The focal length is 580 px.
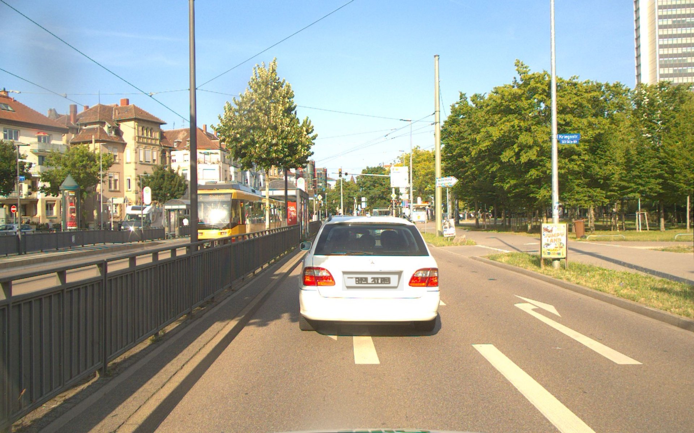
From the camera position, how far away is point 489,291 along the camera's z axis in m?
11.8

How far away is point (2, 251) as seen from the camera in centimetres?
2385

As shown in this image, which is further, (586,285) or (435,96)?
(435,96)

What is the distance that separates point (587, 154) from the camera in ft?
105

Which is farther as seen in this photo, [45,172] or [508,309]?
[45,172]

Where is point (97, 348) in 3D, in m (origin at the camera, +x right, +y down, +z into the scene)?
(-2.06, 1.05, 4.71)

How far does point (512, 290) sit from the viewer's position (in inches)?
462

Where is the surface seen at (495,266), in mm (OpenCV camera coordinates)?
(4320, 1536, 17631)

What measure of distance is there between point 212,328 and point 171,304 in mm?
662

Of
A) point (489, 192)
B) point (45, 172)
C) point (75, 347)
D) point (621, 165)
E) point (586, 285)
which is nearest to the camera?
point (75, 347)

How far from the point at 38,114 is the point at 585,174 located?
68.0 metres

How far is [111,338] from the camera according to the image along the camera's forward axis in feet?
16.5

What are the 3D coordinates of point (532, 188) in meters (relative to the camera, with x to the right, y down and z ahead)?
(10.76, -1.37, 34.95)

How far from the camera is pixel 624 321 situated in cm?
845

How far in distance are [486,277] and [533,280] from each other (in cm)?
112

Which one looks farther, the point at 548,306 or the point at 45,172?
the point at 45,172

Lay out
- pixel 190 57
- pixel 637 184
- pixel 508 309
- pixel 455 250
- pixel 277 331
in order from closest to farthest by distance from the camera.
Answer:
pixel 277 331
pixel 190 57
pixel 508 309
pixel 455 250
pixel 637 184

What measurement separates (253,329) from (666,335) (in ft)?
17.5

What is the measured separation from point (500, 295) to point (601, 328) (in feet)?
10.6

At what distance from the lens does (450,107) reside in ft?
170

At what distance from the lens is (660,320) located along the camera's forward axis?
849cm

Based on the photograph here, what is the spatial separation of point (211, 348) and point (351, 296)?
1.60 metres

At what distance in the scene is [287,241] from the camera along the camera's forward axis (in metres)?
21.5
